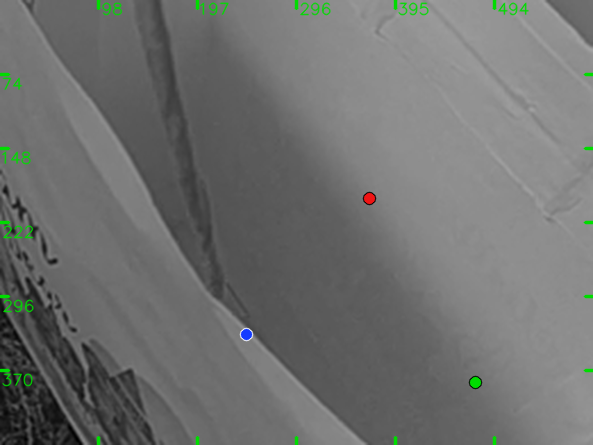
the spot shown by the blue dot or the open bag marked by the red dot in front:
The spot shown by the blue dot
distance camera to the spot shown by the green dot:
265 mm
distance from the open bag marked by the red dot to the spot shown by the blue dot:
153 mm
